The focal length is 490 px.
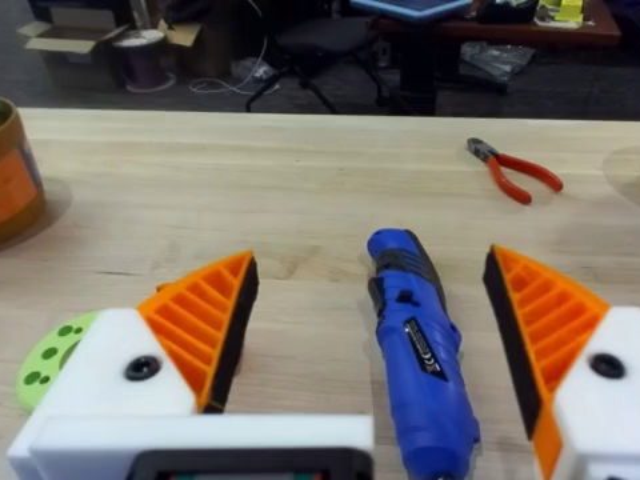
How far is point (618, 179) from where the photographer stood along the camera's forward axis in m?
0.50

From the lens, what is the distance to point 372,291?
0.36m

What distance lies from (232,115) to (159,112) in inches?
4.03

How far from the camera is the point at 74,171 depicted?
22.54 inches

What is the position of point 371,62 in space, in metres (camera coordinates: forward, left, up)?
(3.096, -0.331, 1.144)

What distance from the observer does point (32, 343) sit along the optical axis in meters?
0.38

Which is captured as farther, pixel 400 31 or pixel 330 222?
pixel 400 31

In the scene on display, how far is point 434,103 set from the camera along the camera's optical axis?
5.076ft

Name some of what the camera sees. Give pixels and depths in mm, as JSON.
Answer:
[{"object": "screwdriver", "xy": [423, 354], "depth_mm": 293}]

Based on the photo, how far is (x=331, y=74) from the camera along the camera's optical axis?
3.16m

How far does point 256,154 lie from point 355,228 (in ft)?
0.60

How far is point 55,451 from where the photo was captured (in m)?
0.10

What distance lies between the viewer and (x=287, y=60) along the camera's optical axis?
9.964ft

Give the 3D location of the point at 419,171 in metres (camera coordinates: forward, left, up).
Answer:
(0.533, -0.110, 0.076)

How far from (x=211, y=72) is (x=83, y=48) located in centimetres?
73.5

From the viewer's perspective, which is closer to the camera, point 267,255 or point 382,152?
point 267,255

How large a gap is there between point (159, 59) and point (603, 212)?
317.1cm

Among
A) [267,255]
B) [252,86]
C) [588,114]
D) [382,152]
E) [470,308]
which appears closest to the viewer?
[470,308]
